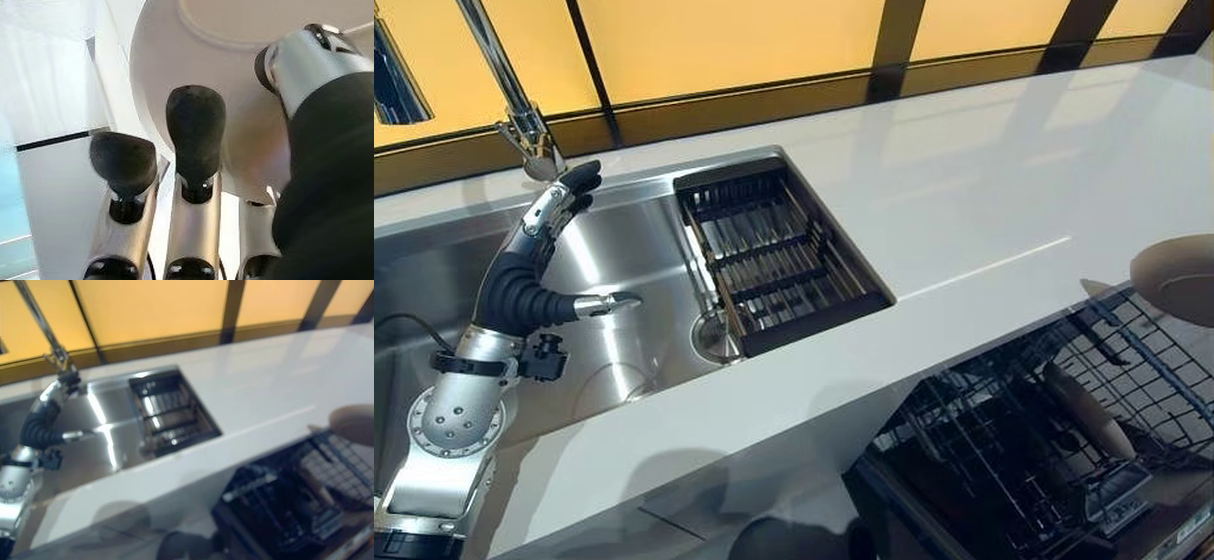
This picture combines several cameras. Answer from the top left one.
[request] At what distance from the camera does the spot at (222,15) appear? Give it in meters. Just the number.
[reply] 0.144
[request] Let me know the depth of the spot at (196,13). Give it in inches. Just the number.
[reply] 5.8
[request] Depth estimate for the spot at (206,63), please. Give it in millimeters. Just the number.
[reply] 135
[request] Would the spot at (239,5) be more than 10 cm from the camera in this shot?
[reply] Yes
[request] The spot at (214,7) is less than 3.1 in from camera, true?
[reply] No
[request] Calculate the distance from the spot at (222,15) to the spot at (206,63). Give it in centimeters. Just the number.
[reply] 2.5
